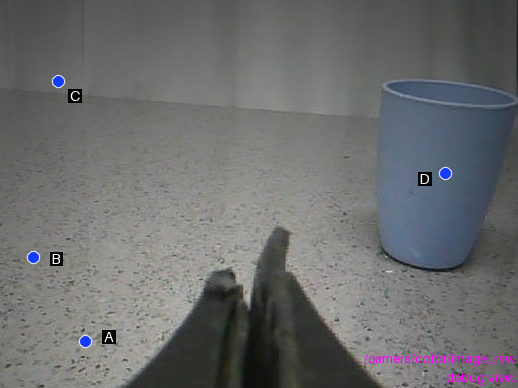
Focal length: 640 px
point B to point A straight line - 97 millimetres
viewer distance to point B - 375 millimetres
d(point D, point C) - 557 millimetres
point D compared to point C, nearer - point D
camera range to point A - 299 millimetres
